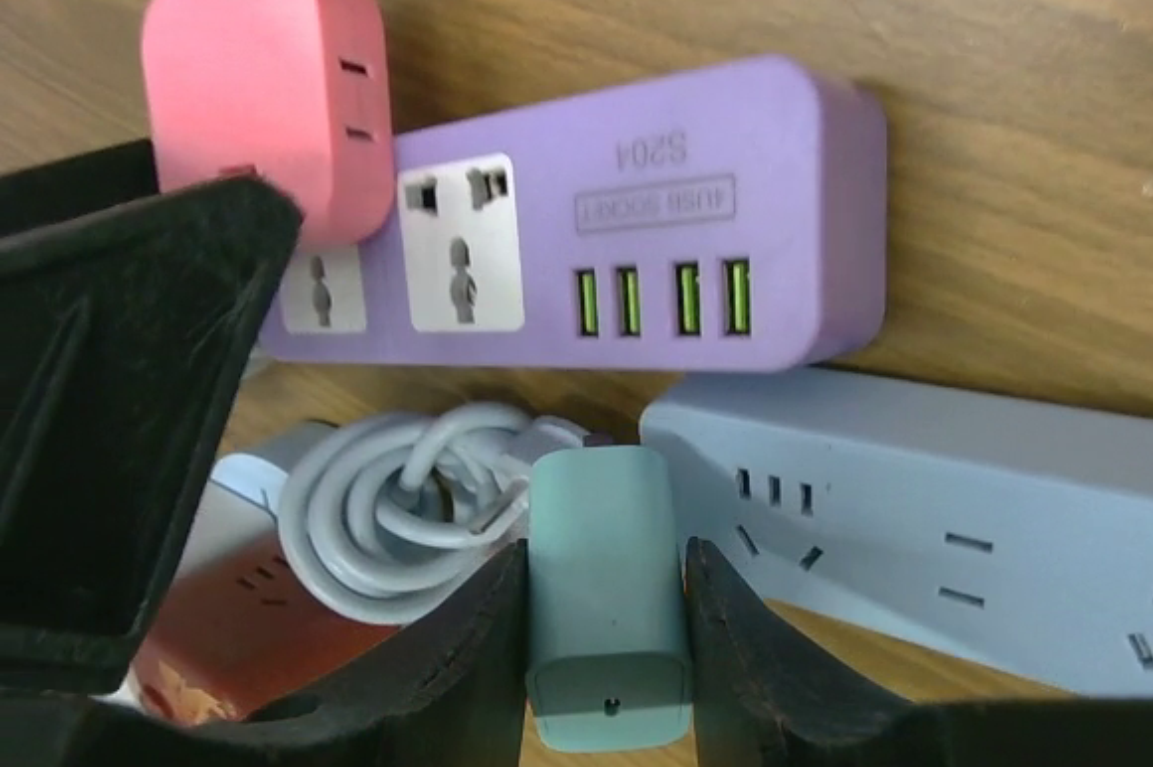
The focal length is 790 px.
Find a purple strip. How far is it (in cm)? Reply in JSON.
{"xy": [657, 213], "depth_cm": 13.3}
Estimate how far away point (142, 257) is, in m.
0.123
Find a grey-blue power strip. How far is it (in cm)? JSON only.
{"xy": [994, 531], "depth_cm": 12.6}
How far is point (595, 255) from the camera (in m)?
0.143
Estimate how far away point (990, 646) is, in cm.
13.8
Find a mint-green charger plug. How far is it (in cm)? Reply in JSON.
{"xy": [609, 611], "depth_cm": 12.9}
